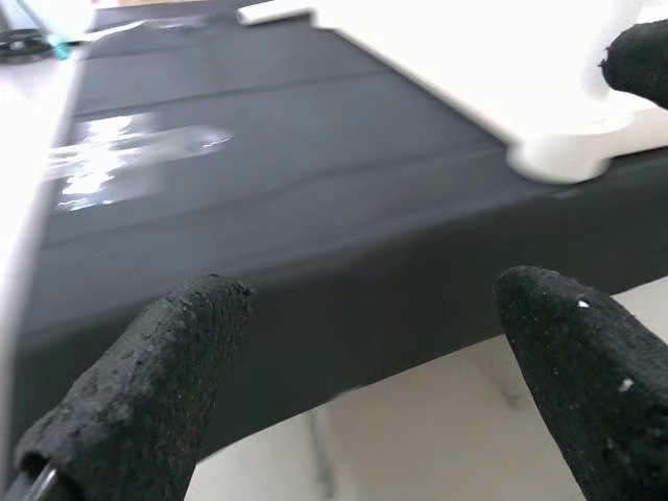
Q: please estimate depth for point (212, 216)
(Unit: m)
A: 0.267 m
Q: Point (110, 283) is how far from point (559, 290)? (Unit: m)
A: 0.220 m
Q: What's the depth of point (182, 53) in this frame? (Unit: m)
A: 0.538 m
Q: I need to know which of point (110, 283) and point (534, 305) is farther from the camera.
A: point (110, 283)
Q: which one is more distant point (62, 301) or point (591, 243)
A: point (591, 243)
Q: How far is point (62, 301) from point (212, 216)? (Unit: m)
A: 0.094 m
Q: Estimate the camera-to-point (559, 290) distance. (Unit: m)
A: 0.079 m
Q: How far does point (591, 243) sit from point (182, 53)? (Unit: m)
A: 0.513 m
